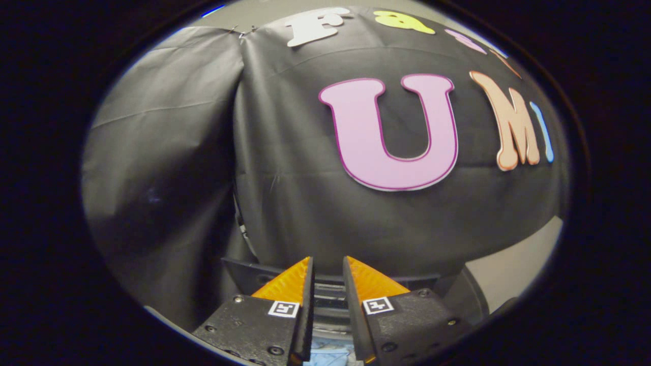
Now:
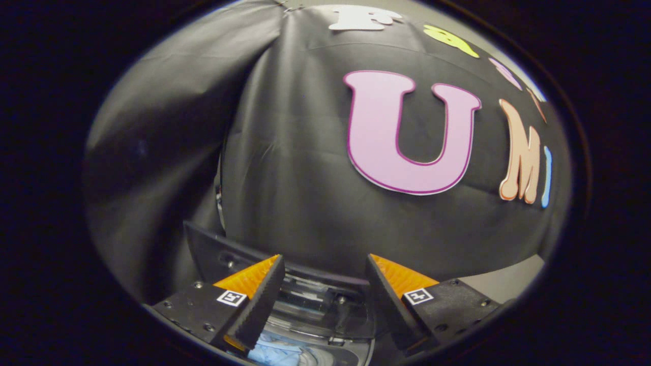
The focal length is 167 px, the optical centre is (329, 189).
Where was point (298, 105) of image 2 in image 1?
[286, 134]
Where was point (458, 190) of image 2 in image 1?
[456, 174]
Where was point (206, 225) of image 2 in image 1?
[240, 257]
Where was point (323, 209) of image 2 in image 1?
[337, 222]
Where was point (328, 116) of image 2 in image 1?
[316, 138]
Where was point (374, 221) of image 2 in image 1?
[386, 222]
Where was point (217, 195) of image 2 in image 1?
[242, 228]
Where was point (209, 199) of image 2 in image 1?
[236, 234]
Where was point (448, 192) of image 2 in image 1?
[447, 178]
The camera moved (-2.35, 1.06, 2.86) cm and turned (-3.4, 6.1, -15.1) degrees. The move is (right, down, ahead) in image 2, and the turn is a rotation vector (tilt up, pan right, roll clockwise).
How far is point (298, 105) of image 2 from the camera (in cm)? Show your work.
Same point in image 1: (286, 134)
Lens distortion: too large to triangulate
Estimated depth ≈ 28.5 cm
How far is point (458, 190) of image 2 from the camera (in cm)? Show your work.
Same point in image 1: (456, 174)
Lens distortion: too large to triangulate
Estimated depth ≈ 23.3 cm
